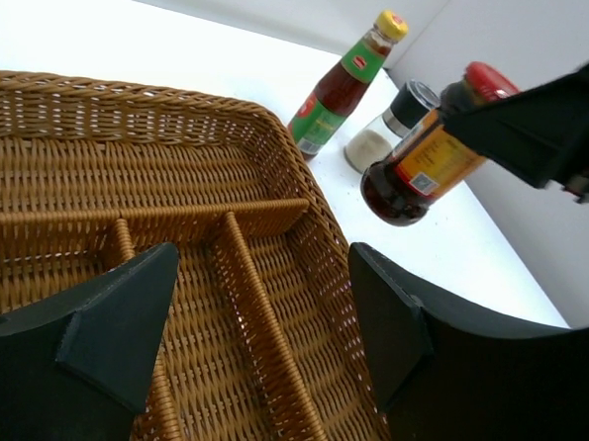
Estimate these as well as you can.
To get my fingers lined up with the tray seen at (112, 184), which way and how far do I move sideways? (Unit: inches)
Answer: left 5.2 in
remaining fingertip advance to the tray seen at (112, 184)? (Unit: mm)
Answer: ~141 mm
